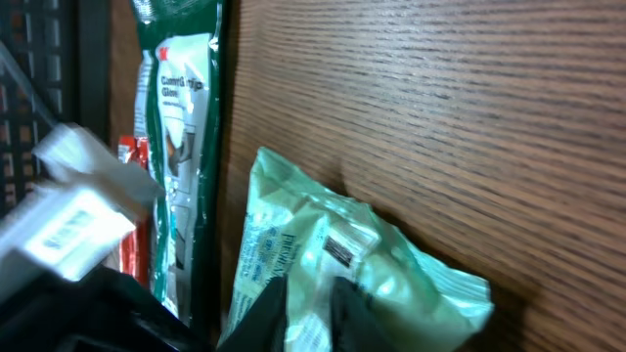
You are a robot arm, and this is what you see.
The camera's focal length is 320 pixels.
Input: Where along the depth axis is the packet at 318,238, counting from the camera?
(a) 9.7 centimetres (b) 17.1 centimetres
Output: a
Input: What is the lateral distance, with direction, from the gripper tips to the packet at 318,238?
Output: 0.3 centimetres right
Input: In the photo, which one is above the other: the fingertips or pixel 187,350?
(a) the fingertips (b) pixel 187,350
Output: a
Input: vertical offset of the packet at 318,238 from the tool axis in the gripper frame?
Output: 1.3 centimetres up
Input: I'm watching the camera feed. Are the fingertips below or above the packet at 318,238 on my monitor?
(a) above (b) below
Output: b
